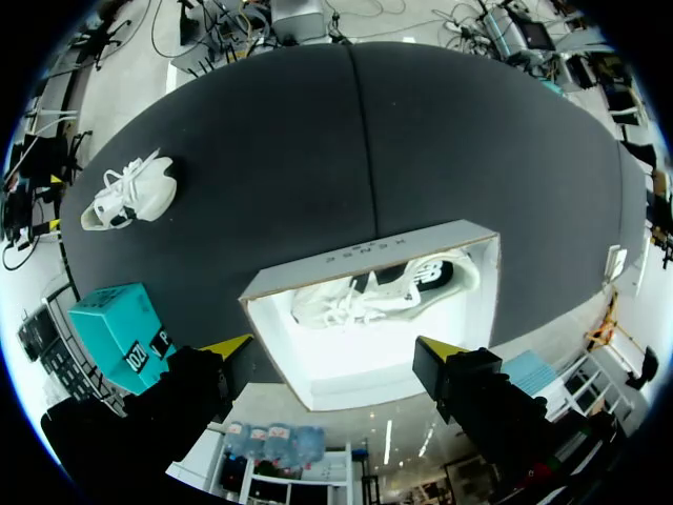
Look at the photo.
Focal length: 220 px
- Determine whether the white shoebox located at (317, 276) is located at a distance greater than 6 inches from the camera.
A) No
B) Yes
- B
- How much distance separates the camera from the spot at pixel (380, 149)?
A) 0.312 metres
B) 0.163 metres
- A
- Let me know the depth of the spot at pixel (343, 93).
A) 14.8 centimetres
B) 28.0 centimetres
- B
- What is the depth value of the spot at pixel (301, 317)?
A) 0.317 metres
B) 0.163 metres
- A
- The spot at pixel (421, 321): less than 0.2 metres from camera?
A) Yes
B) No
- B
